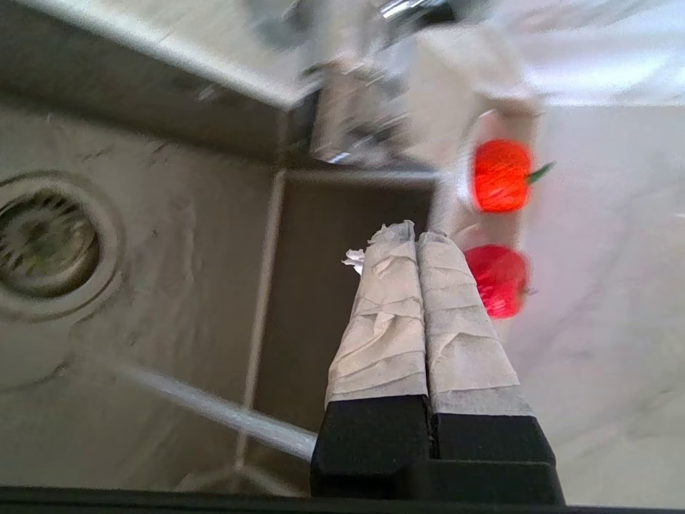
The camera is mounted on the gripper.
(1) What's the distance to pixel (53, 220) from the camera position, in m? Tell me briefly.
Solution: 0.361 m, roughly.
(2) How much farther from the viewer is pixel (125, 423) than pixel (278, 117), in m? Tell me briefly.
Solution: Estimated 0.125 m.
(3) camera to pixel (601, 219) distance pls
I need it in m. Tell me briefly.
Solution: About 0.490 m from the camera.
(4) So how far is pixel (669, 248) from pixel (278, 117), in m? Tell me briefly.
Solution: Looks like 0.405 m.
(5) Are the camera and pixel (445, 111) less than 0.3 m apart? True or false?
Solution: False.
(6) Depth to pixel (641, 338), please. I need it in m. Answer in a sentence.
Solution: Its depth is about 0.463 m.
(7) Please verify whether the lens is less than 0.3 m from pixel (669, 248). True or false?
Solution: False.
